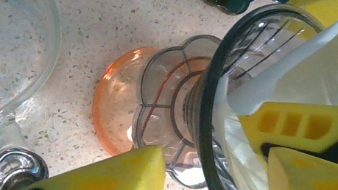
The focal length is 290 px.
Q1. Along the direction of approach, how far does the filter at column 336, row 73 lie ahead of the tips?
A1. ~4.5 cm

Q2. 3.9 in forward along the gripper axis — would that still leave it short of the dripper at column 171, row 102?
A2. No

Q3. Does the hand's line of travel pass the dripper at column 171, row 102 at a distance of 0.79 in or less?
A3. No

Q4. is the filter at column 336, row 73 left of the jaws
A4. No

